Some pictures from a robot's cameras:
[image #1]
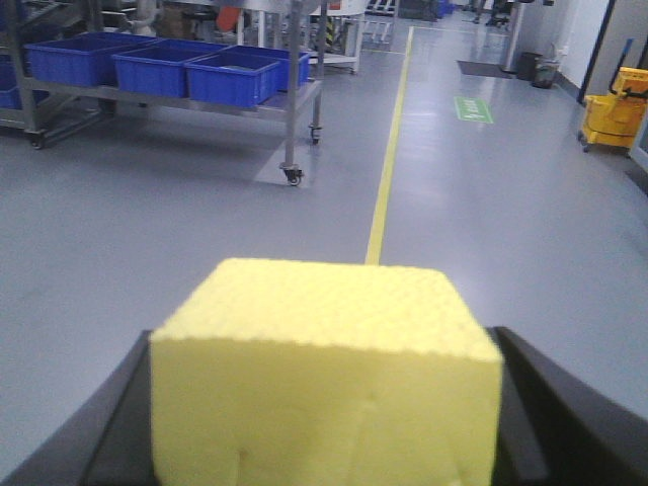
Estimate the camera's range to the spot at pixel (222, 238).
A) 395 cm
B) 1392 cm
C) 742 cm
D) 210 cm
D
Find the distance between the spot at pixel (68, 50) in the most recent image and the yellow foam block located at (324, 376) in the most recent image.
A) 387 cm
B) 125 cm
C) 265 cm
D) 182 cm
C
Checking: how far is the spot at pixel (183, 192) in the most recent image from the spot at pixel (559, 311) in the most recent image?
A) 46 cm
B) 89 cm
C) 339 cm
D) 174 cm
D
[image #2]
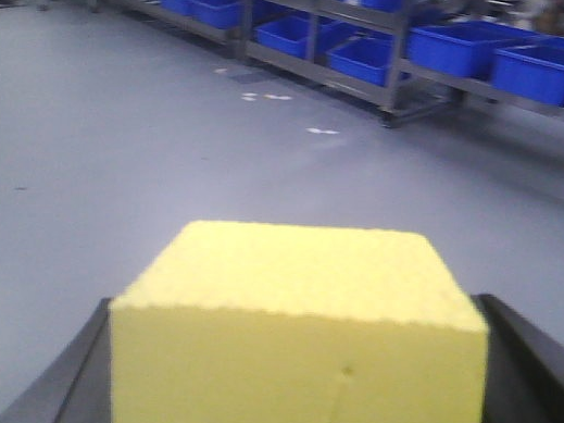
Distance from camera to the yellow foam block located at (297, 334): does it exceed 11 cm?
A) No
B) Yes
A
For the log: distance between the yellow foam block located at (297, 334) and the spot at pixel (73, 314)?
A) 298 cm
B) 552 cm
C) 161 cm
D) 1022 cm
C
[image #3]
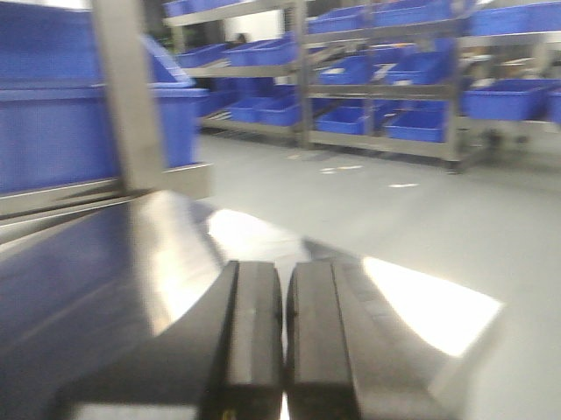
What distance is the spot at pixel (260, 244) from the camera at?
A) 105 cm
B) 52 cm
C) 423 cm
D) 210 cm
B
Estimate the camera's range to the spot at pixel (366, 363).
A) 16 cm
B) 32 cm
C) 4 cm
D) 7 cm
D
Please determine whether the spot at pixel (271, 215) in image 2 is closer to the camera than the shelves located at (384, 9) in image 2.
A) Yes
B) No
A
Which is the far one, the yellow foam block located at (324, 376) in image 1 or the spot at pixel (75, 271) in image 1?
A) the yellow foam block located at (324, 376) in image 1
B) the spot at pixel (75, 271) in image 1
B
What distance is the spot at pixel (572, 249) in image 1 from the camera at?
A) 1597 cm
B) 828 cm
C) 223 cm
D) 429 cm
C
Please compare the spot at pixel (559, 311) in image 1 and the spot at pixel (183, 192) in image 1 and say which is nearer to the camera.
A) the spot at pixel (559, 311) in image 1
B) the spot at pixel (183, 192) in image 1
A
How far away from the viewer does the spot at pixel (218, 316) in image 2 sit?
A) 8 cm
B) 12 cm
A
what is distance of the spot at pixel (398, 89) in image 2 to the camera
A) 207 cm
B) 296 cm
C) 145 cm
B
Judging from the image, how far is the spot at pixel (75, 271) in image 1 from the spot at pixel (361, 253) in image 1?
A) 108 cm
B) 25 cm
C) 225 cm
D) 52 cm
A
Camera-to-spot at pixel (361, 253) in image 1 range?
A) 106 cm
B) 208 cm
B
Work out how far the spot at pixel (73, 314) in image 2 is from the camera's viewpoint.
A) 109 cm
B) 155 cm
B
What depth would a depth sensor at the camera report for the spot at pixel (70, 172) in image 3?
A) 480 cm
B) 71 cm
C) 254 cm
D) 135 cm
B
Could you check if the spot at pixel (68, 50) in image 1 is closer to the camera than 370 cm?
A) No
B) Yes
B
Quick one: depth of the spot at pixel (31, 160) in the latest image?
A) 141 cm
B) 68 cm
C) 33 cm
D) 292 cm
B
